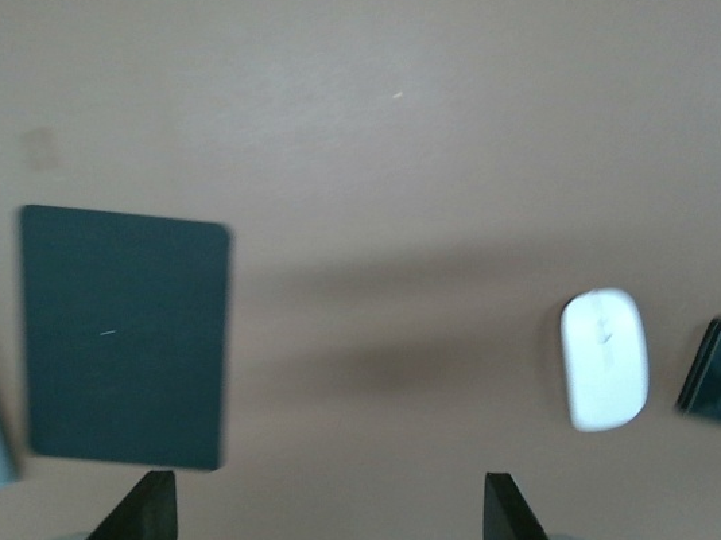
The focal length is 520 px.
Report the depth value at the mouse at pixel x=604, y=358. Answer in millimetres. 392 millimetres
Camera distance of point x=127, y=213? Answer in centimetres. 39.3 centimetres
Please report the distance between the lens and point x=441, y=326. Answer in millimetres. 410 millimetres
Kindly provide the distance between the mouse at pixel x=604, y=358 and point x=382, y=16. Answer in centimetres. 29.9 centimetres
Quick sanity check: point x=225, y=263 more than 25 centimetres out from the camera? Yes
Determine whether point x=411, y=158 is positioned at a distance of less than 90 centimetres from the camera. Yes
